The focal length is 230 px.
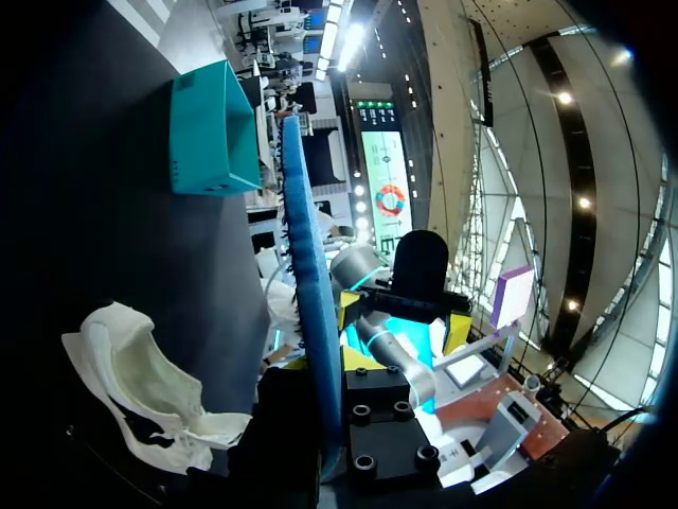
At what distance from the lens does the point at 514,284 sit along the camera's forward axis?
1809 mm

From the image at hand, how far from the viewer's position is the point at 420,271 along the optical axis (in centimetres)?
25.2

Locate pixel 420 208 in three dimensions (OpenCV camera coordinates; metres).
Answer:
(2.570, -1.590, 6.481)

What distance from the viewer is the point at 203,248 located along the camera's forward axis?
1.655 feet

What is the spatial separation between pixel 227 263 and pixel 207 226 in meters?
0.16

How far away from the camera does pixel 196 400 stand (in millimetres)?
187

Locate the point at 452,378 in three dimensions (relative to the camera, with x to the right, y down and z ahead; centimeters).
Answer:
(162.5, 165.5, 252.3)

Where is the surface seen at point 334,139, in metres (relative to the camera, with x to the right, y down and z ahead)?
(-0.084, -3.841, 6.439)

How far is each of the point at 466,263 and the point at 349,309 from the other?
6.21 m

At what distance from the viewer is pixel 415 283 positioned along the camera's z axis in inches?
9.92

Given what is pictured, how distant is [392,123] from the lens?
20.514 ft

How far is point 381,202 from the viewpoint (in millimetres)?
6765

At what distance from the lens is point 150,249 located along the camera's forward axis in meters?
0.28

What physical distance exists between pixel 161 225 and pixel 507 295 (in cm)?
263.2

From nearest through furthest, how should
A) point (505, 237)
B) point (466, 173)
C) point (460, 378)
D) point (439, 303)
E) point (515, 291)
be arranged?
point (439, 303), point (515, 291), point (460, 378), point (505, 237), point (466, 173)

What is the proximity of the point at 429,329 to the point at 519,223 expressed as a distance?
445.9 cm

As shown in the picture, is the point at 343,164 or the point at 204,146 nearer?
the point at 204,146

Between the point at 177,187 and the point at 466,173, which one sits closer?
the point at 177,187

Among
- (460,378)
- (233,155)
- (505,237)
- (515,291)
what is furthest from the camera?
(505,237)

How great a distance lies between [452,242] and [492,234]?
1145 mm

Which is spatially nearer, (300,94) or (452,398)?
(452,398)

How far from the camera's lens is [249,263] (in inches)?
36.75

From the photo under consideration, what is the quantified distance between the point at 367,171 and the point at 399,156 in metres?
1.21
